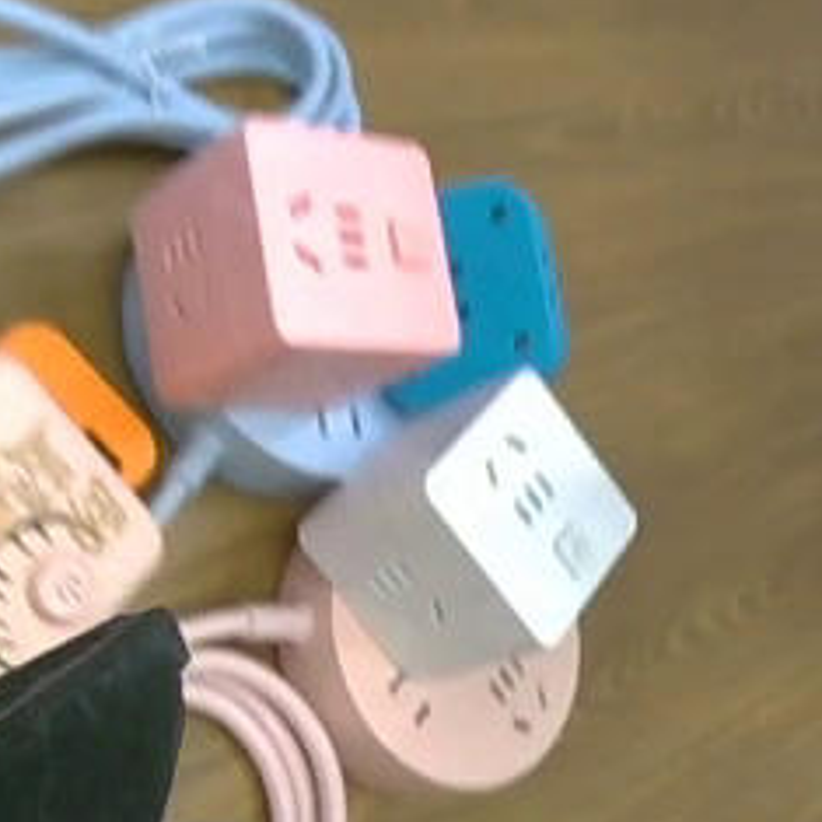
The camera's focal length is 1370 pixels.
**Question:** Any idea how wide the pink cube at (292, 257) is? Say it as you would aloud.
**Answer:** eight centimetres

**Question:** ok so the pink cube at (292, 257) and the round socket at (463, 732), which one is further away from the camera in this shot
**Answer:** the round socket

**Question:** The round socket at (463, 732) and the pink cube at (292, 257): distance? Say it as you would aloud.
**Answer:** sixteen centimetres

